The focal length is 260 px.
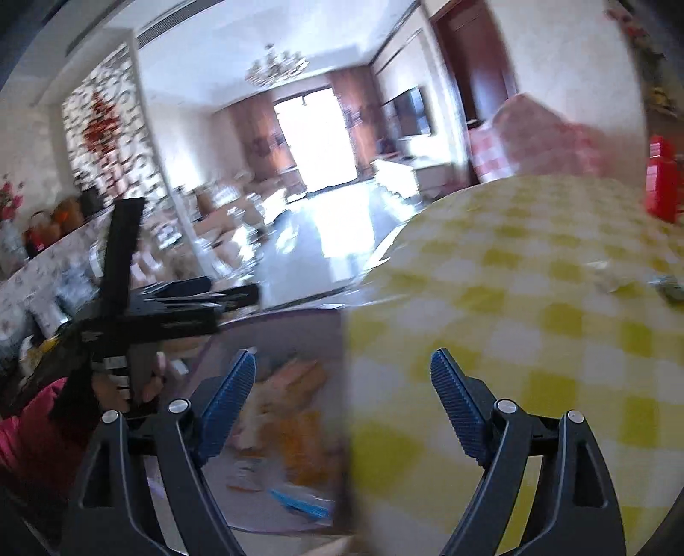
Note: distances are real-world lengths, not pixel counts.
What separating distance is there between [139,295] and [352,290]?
0.295 m

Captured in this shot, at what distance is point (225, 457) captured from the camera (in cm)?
31.4

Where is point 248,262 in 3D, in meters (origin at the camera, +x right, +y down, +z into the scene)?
(-0.964, -0.213, 2.526)

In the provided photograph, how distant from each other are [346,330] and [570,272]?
13.60 inches

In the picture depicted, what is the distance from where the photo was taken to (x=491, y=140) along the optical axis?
992mm

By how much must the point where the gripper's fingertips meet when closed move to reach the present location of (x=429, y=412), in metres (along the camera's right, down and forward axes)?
(0.074, 0.076, 0.071)

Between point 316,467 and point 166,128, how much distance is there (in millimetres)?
4212

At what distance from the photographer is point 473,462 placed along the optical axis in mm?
148

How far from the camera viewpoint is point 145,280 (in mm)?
1143

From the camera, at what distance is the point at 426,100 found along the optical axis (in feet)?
8.567

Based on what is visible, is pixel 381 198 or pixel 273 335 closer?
pixel 273 335

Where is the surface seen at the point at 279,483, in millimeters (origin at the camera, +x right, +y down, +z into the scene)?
(-82, 254, 257)

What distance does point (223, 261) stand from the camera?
2067 millimetres

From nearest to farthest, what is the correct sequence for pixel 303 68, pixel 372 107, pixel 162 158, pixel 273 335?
1. pixel 273 335
2. pixel 162 158
3. pixel 303 68
4. pixel 372 107

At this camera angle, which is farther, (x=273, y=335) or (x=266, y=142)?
(x=266, y=142)

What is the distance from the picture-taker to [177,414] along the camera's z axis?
0.063m

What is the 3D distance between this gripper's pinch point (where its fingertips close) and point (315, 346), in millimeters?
314

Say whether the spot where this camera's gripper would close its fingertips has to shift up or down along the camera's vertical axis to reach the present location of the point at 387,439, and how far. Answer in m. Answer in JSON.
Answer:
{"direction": "down", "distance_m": 0.094}

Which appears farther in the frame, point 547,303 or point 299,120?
point 299,120

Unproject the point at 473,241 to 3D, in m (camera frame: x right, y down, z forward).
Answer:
(0.231, -0.075, 0.428)

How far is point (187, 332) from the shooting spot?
15.5 cm

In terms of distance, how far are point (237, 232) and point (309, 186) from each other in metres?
3.075

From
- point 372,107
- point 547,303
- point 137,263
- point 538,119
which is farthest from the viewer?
point 372,107

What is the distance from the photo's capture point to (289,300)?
2017 millimetres

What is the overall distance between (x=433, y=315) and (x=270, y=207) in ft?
13.083

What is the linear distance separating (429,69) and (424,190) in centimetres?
155.2

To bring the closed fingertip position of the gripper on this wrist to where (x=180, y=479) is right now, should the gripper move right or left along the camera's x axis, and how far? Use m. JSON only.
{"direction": "left", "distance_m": 0.040}
